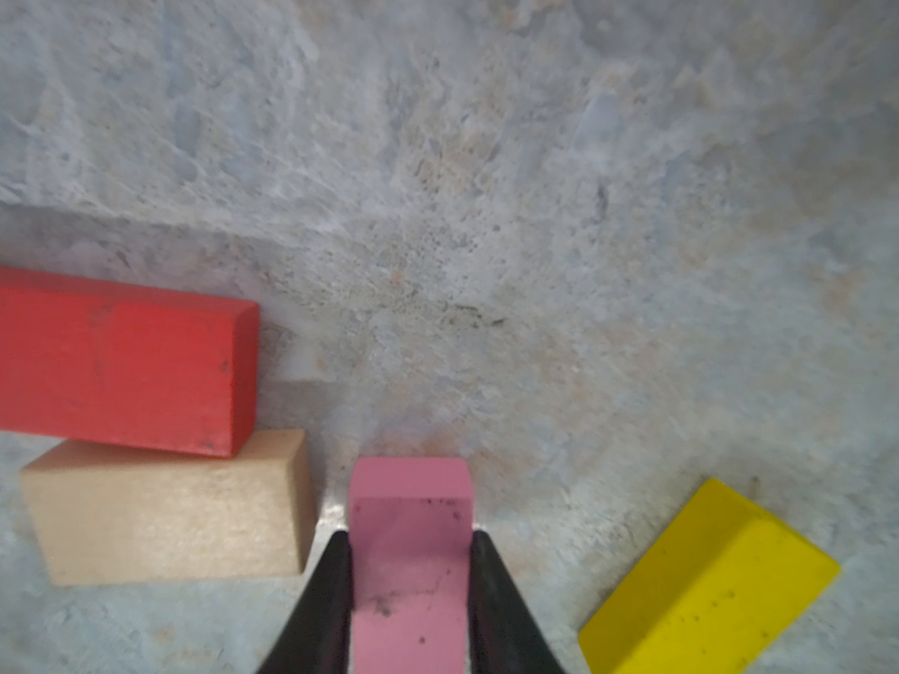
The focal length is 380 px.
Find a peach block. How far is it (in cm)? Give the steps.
Location: (167, 512)
Endpoints: (166, 452), (173, 580)
Span in the image = √((173 - 166)² + (580 - 452)²) = 128 px
Physical span ≈ 3.1 cm
Distance from the camera = focal length × physical span / span in the image = 380 × 3.1 / 128 = 9.2 cm
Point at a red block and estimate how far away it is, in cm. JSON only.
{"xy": [85, 355], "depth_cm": 7.8}
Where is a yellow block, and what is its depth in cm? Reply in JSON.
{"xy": [709, 582], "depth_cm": 9.4}
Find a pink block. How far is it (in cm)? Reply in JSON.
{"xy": [408, 560], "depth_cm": 8.8}
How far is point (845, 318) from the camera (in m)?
0.094
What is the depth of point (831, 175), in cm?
8.6
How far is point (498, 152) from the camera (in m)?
0.083
